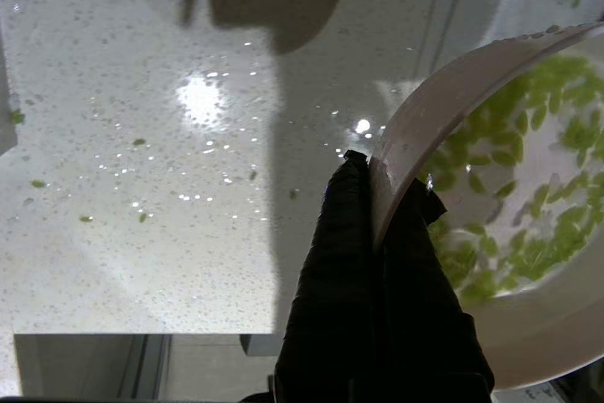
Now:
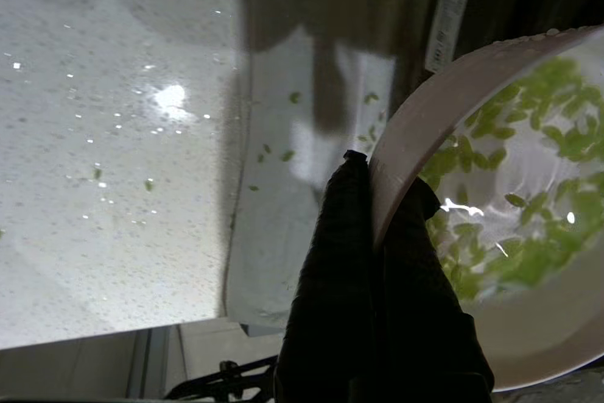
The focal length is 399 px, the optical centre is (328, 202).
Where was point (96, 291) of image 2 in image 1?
[209, 287]
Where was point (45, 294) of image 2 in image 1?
[163, 282]
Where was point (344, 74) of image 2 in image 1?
hidden
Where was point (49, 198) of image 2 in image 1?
[204, 188]
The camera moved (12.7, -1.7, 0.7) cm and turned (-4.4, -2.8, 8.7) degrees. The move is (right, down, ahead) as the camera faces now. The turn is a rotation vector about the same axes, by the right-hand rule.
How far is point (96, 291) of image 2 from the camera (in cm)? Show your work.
Same point in image 1: (209, 287)
Lens distortion: small
Corrected for the turn = (209, 287) rotated by (4.4, 2.8, -8.7) degrees = (243, 270)
Disparity in x = 243 - 96 = 147 px
Pixels from centre = 243 - 328 = -85 px
Depth = (focal length * move right - pixels from centre * move ahead) / disparity = (399 * 12.7 - (-85) * 0.7) / 147 = (5067.3 - (-59.5)) / 147 = 5126.8 / 147 = 34.9 cm
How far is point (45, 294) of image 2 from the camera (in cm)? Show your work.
Same point in image 1: (163, 282)
Lens distortion: small
Corrected for the turn = (163, 282) rotated by (4.4, 2.8, -8.7) degrees = (199, 271)
Disparity in x = 199 - 45 = 154 px
Pixels from centre = 199 - 328 = -129 px
Depth = (focal length * move right - pixels from centre * move ahead) / disparity = (399 * 12.7 - (-129) * 0.7) / 154 = (5067.3 - (-90.3)) / 154 = 5157.6 / 154 = 33.5 cm
